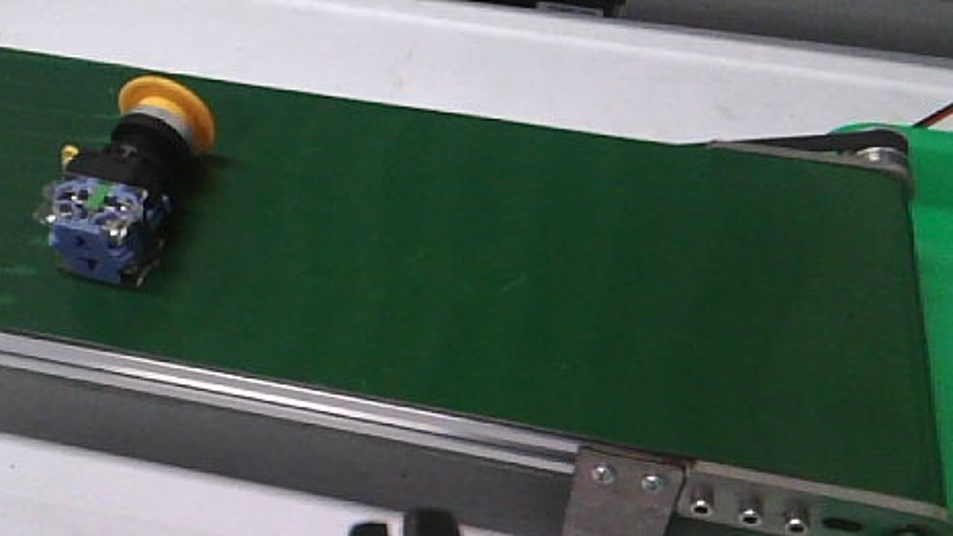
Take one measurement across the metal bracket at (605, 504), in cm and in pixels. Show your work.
Physical size ≈ 3.3 cm
Opposite edges: (570, 497), (670, 518)
Size in the image = √((670 - 570)² + (518 - 497)²) = 102 px
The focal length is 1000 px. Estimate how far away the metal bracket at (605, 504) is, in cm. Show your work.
Distance from the camera = focal length · physical size / size in the image = 1000 · 3.3 / 102 = 32.4 cm
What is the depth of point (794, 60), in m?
0.542
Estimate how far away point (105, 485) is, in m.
0.383
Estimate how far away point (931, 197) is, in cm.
46.5
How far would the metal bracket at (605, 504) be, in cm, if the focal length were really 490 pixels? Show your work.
Distance from the camera = focal length · physical size / size in the image = 490 · 3.3 / 102 = 15.9 cm
